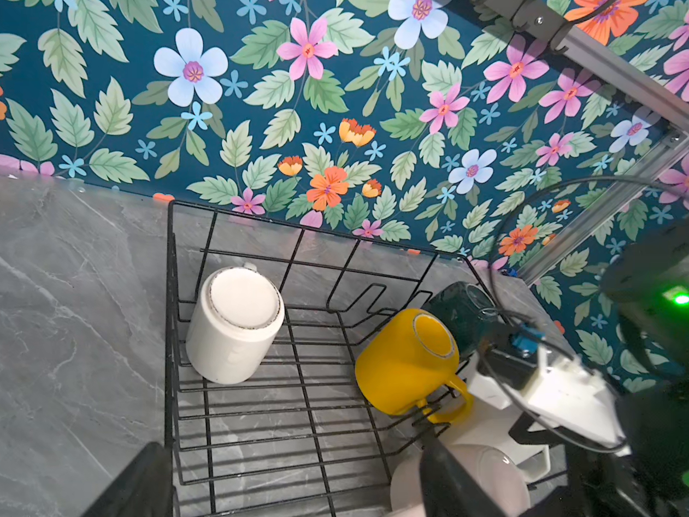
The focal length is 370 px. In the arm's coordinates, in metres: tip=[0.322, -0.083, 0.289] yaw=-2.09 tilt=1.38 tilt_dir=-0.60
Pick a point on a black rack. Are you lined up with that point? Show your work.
Black rack: at (247, 432)
Spot straight below the gripper: below the picture
Offset right in the picture ~ 0.054 m
Offset up in the picture ~ 0.139 m
Picture right, in the arm's axes = (cos(yaw), sin(yaw)) = (cos(-2.09), sin(-2.09)) = (-0.496, -0.868)
Picture up, in the arm's axes = (-sin(yaw), cos(yaw)) = (0.868, -0.496)
Move = offset right * picture right + offset up * picture up = 0.054 * (-0.496, -0.868) + 0.139 * (0.868, -0.496) = (0.094, -0.116) m
New position = tip + move = (0.322, -0.083) + (0.094, -0.116) = (0.416, -0.199) m
Distance to move = sqrt(0.094**2 + (-0.116)**2) = 0.149 m
Lined up (within 0.02 m)? 0.149 >= 0.02, so no
